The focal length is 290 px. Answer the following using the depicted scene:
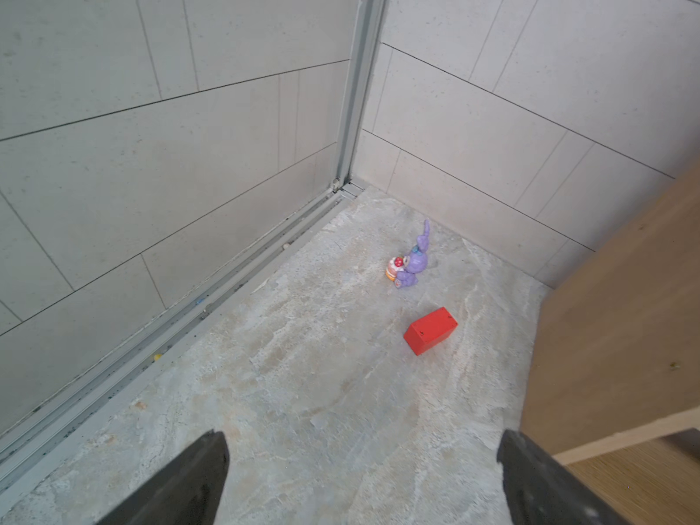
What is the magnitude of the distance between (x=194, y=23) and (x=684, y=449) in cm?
61.6

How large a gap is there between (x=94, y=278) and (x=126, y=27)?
7.49 inches

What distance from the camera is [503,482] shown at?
0.09m

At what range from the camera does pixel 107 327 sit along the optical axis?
305 mm

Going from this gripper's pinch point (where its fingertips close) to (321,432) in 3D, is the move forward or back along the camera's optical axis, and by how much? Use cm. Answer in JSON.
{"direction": "forward", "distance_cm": 17.3}

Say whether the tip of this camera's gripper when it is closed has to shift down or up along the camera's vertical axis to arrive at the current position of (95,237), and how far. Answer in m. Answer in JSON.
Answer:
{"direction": "up", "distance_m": 0.074}

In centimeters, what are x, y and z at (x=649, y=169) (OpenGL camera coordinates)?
(37.7, 11.0, -35.4)

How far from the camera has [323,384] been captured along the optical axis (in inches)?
11.59

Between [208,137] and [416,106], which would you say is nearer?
[208,137]

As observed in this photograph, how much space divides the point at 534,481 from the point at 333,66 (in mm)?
464

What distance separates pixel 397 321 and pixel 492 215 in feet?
0.86

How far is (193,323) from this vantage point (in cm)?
32.3

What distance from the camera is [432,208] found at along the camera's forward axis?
21.06 inches

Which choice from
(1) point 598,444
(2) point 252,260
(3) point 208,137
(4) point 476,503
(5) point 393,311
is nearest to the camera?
(1) point 598,444

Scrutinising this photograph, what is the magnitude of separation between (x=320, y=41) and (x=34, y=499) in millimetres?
475

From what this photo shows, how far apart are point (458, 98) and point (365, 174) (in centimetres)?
20.4

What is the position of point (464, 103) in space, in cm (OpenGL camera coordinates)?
(16.8, 21.6, -42.7)

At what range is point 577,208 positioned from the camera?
1.364 feet

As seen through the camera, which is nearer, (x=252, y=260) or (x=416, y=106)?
(x=252, y=260)

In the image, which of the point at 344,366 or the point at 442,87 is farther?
the point at 442,87

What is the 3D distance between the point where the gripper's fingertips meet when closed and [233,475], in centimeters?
20.2

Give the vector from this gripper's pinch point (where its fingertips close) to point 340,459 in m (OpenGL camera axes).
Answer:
(-0.013, -0.109, -0.161)

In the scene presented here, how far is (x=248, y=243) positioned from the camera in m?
0.44

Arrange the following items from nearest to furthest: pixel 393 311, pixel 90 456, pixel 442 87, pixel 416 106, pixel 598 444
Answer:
pixel 598 444, pixel 90 456, pixel 393 311, pixel 442 87, pixel 416 106

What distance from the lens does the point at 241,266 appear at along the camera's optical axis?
0.41 m

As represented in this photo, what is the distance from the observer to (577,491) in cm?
6.2

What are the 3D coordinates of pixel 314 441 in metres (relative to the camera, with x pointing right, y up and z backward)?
(-0.031, -0.151, -0.260)
